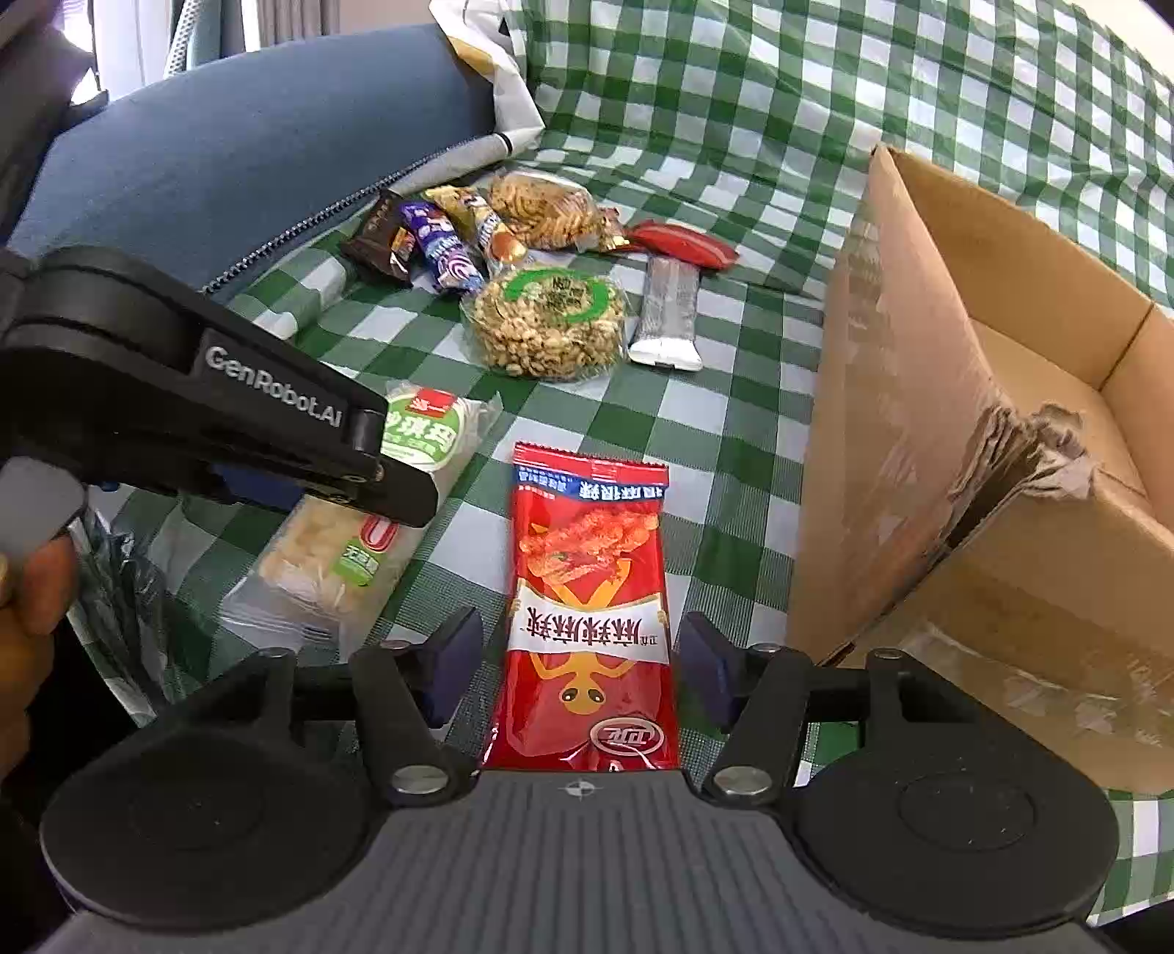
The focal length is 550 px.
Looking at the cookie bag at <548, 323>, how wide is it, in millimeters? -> Approximately 85 millimeters.
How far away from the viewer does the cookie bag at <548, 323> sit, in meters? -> Approximately 0.267 meters.
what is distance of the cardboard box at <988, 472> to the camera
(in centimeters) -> Approximately 8.8 centimeters.
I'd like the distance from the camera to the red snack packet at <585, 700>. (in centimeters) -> Approximately 14.3 centimeters.
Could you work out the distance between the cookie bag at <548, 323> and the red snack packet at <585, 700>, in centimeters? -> Approximately 19.0 centimeters.
